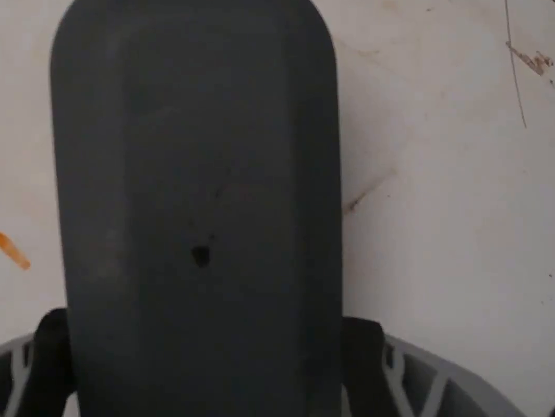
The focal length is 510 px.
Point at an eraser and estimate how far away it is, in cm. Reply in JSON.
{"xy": [196, 189], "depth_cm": 9.6}
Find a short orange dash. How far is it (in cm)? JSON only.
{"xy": [8, 248], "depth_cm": 11.6}
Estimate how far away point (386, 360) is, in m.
0.097
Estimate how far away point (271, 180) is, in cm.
9.8
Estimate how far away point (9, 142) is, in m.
0.113
